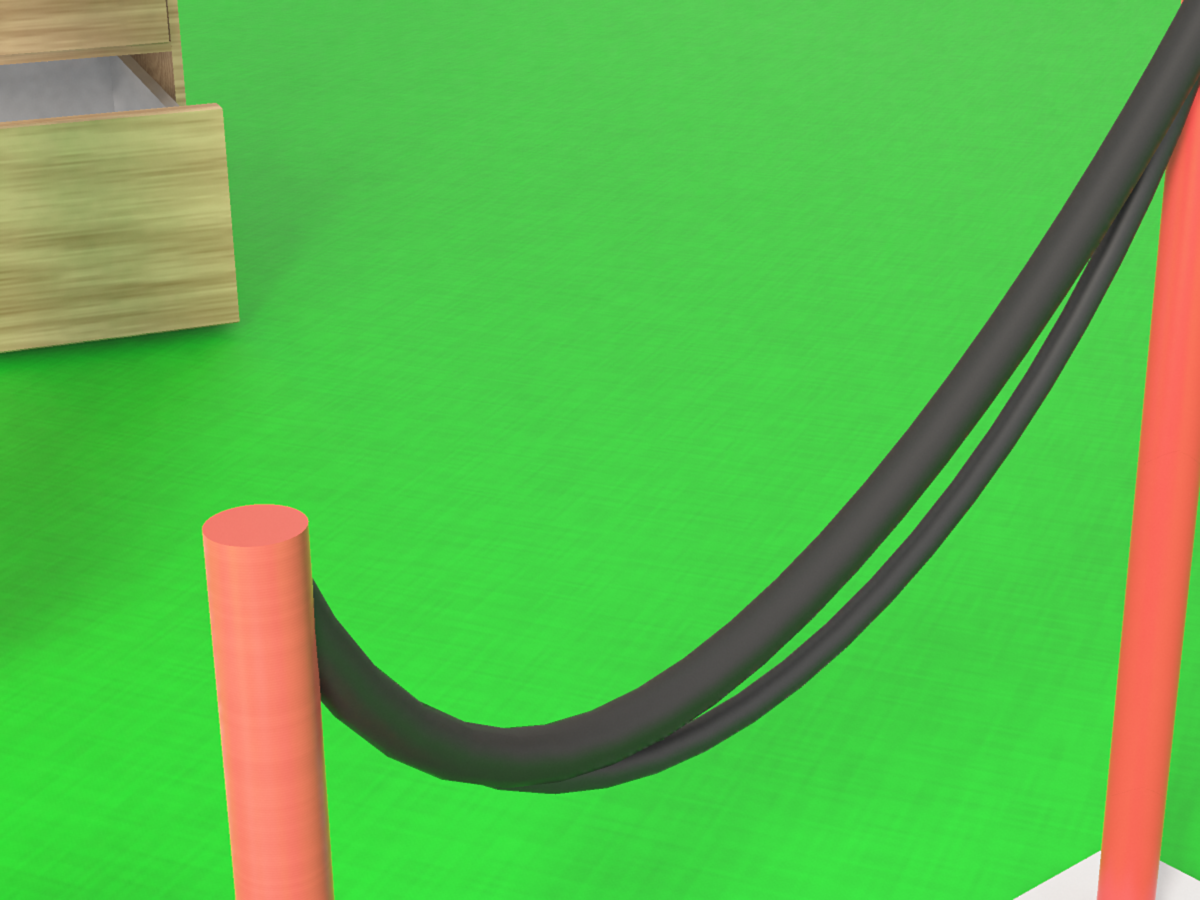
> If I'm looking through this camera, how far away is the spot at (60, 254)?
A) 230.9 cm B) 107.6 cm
B
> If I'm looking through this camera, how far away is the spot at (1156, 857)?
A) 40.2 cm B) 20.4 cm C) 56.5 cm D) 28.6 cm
C
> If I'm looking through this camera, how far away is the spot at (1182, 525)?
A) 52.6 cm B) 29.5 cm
A
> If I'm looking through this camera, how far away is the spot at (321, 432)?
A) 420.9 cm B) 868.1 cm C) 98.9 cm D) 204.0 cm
C
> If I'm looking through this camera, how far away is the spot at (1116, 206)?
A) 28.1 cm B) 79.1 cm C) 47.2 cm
C
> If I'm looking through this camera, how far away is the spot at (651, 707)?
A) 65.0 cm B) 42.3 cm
B
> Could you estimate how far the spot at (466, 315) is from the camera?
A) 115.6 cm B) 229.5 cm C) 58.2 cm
A
